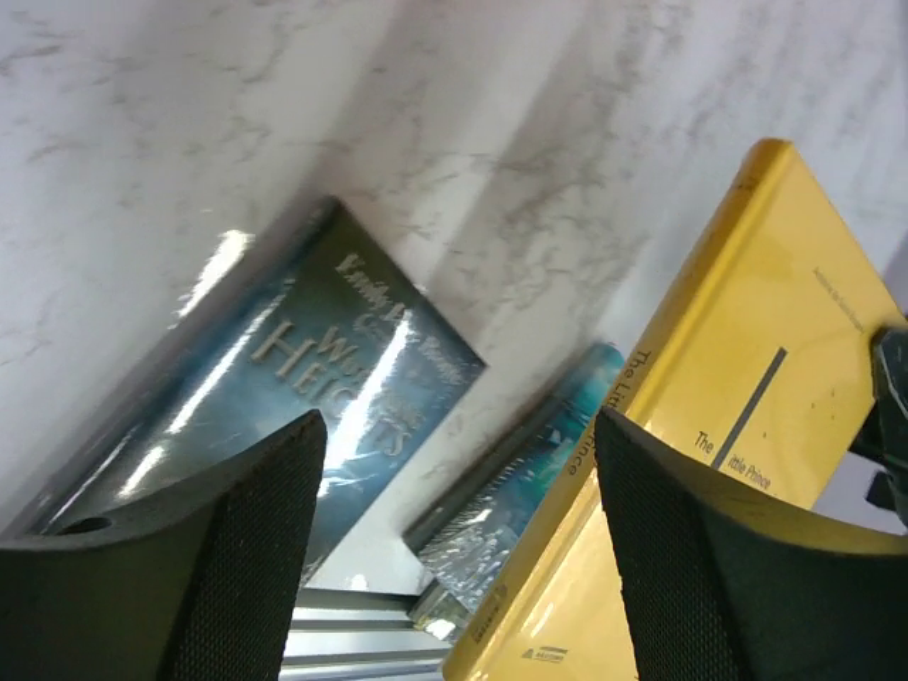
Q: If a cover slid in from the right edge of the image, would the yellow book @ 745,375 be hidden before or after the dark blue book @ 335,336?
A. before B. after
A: A
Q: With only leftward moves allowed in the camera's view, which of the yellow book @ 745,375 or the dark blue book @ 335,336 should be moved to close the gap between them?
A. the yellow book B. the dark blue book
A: A
